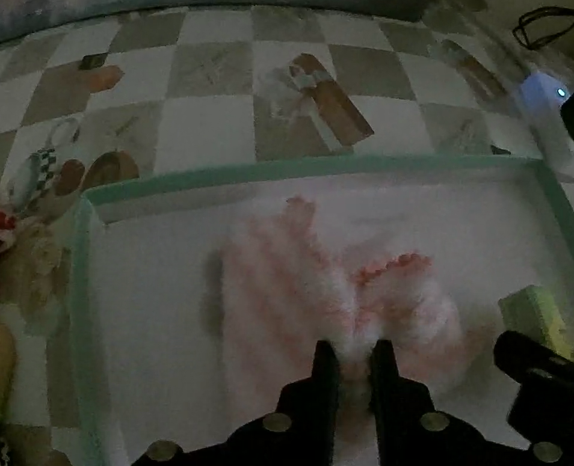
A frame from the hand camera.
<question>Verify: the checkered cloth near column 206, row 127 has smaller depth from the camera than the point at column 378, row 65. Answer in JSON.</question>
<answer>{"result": true}</answer>
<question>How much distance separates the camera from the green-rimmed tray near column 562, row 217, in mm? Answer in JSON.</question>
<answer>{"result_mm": 202}</answer>
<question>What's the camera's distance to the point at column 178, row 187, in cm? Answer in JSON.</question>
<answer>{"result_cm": 18}</answer>
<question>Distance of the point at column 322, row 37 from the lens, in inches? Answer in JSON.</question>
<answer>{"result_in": 11}</answer>
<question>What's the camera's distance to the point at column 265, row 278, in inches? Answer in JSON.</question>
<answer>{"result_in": 7}</answer>
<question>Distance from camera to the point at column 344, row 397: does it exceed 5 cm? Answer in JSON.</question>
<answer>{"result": true}</answer>
